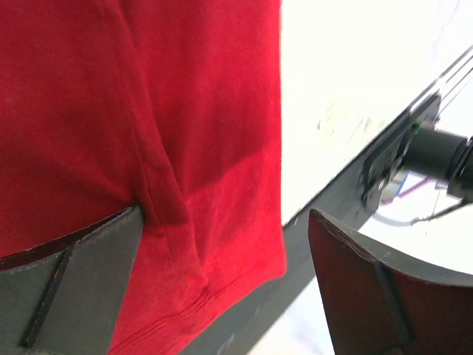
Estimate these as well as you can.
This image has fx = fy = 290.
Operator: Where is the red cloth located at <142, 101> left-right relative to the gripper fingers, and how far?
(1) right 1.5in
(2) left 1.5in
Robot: (2) left 1.5in
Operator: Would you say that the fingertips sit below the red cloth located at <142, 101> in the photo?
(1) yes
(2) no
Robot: (1) yes
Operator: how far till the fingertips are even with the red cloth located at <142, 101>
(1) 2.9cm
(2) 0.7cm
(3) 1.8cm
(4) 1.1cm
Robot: (1) 2.9cm
